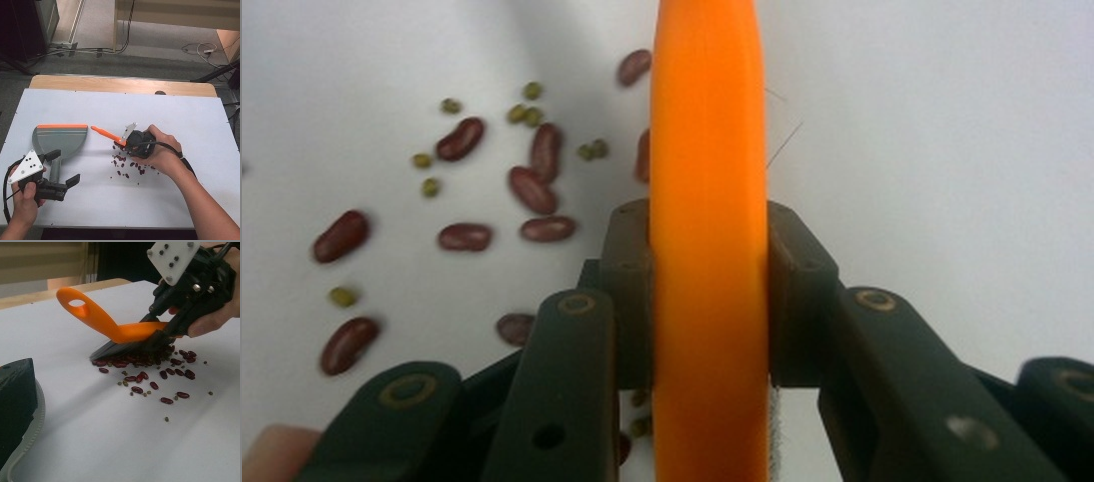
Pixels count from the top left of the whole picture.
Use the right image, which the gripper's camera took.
[request] Can you tell how far the spot at column 495, row 43 is from the camera?
A. 4.9 inches B. 3.5 inches
[reply] A
[request] Range to the spot at column 385, row 137?
A. 16.6 inches B. 8.7 inches C. 4.5 inches
[reply] C
[request] Length of the straight line joining the spot at column 1012, row 117 and the handle seen at column 709, row 201?
A. 7.7 inches B. 3.6 inches
[reply] A
[request] Distance from the spot at column 558, row 258 to the spot at column 385, row 137?
A. 3.8 inches B. 2.2 inches
[reply] B
